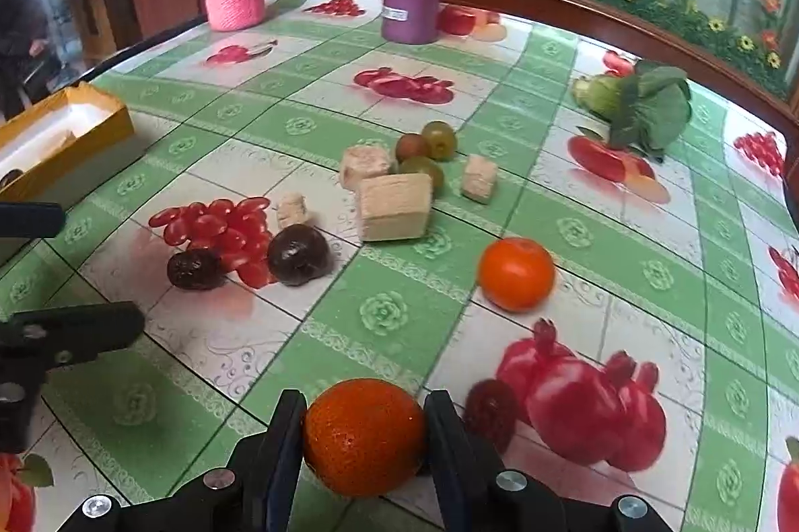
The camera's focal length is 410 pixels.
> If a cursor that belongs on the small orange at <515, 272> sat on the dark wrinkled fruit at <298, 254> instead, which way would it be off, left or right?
left
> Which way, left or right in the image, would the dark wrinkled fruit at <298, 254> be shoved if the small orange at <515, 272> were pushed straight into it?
left
